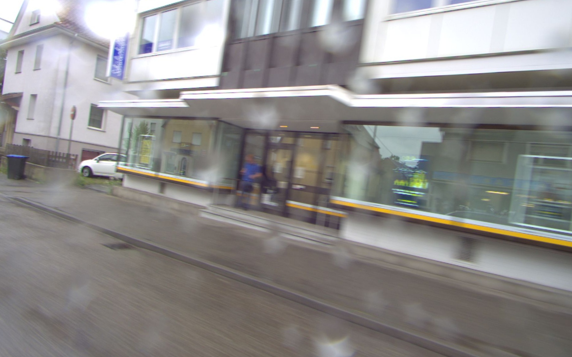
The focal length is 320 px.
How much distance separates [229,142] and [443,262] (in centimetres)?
725

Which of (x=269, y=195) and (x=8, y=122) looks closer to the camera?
(x=269, y=195)

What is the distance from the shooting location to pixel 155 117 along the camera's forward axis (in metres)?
11.8

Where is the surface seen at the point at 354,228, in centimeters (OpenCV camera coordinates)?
(165, 115, 770)

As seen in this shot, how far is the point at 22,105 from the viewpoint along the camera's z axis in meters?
19.9

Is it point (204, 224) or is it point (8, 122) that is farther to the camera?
point (8, 122)

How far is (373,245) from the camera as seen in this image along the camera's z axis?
7416 mm

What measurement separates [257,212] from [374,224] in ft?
13.3

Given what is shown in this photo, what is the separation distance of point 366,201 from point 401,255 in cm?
161

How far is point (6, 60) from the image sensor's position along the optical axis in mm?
21931

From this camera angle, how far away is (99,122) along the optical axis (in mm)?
20092

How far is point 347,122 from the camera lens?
7.58 metres

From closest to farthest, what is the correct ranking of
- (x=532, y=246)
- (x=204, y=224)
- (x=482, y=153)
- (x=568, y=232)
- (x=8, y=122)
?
(x=532, y=246) → (x=568, y=232) → (x=482, y=153) → (x=204, y=224) → (x=8, y=122)

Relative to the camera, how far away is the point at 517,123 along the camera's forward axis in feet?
18.7

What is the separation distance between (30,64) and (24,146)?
4.79 m

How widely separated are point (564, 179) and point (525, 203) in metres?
0.72

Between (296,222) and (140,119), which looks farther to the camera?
(140,119)

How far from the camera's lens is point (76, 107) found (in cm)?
1840

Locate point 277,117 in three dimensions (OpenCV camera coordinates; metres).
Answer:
(-0.23, -1.56, 8.59)

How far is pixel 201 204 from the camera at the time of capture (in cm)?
1075

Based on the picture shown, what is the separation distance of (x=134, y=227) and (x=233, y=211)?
2.95 meters

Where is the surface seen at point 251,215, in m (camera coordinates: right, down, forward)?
(-1.03, 1.04, 9.41)

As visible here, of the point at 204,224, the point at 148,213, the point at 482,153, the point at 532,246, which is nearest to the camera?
the point at 532,246
